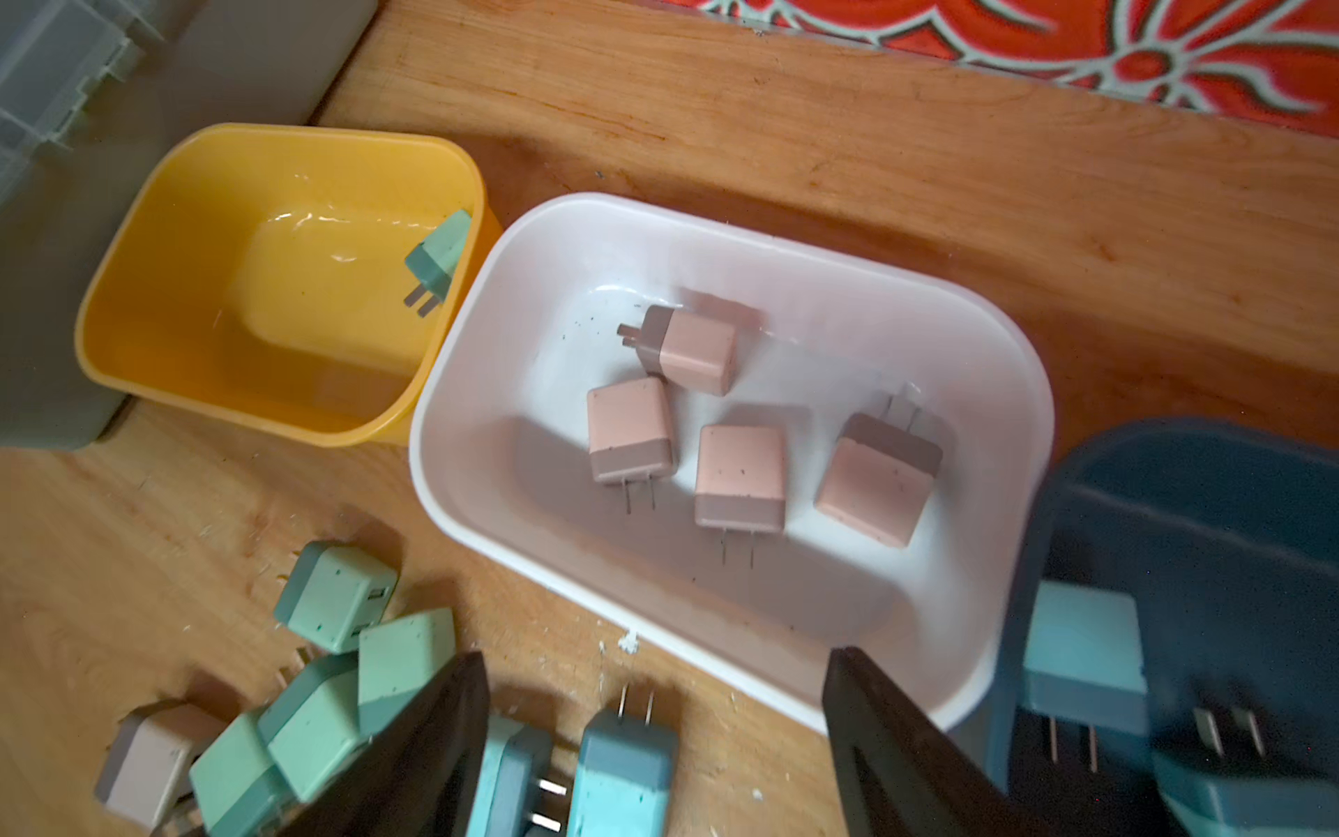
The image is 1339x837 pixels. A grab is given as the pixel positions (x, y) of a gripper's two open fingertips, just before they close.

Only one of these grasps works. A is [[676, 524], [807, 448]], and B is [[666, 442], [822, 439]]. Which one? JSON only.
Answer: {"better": "A", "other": "blocked"}

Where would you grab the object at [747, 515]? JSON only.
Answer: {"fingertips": [[683, 534], [796, 432]]}

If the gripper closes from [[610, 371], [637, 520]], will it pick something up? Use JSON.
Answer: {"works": true}

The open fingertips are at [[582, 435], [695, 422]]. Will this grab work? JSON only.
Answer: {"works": true}

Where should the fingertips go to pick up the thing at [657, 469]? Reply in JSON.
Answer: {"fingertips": [[582, 453], [695, 422]]}

